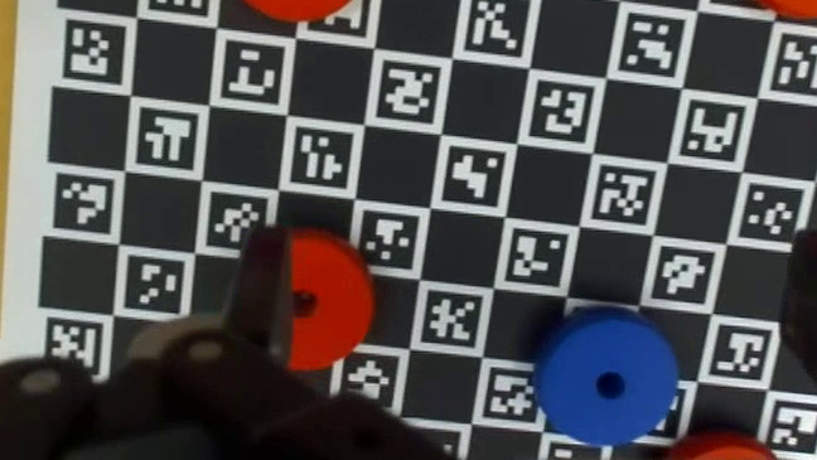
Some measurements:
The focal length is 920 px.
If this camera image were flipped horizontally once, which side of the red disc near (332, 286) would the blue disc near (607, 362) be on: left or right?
left

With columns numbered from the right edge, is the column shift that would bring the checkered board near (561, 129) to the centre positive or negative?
positive

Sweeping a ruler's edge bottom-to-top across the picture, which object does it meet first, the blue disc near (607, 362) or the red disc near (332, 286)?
the blue disc

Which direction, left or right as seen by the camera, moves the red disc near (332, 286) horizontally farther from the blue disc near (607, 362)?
left

